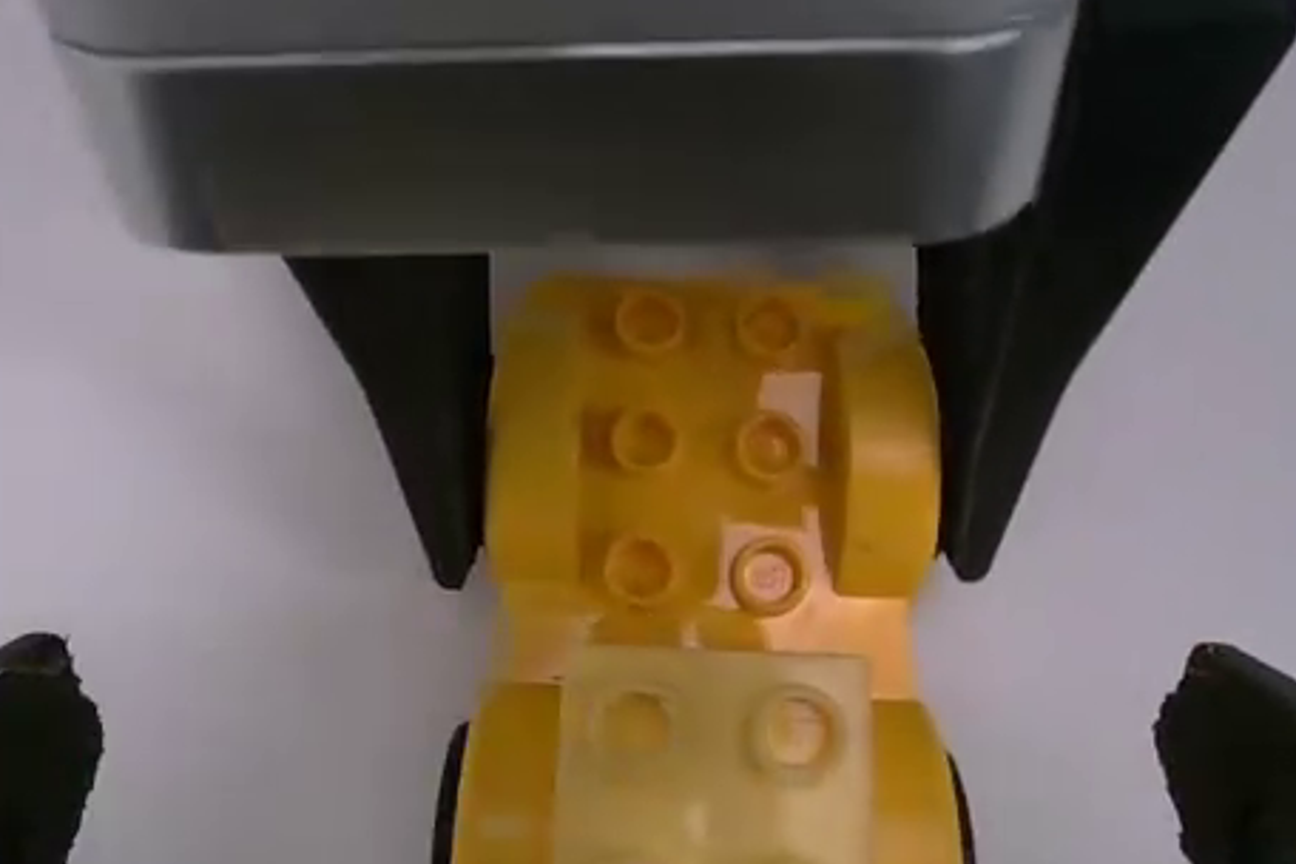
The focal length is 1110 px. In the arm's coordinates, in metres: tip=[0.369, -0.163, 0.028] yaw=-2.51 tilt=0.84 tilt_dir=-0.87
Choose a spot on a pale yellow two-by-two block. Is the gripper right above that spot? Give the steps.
Pale yellow two-by-two block: pixel (714, 808)
Going straight down, the gripper lands at: (640, 712)
Error right in the image ≈ 0.007 m
Error up in the image ≈ -0.009 m
Image right, in the arm's axes = (cos(yaw), sin(yaw)) = (cos(-2.51), sin(-2.51)) = (-0.807, -0.590)
Image up, in the arm's axes = (-sin(yaw), cos(yaw)) = (0.590, -0.807)
Move = error right × image right + error up × image up = 0.007 × (-0.807, -0.590) + (-0.009) × (0.590, -0.807) = (-0.011, 0.003) m
Target = tip + move = (0.369, -0.163) + (-0.011, 0.003) = (0.358, -0.160) m
Length of the move = √((-0.011)² + 0.003²) = 0.011 m
Lined up (within 0.02 m)? 0.011 < 0.02, so yes
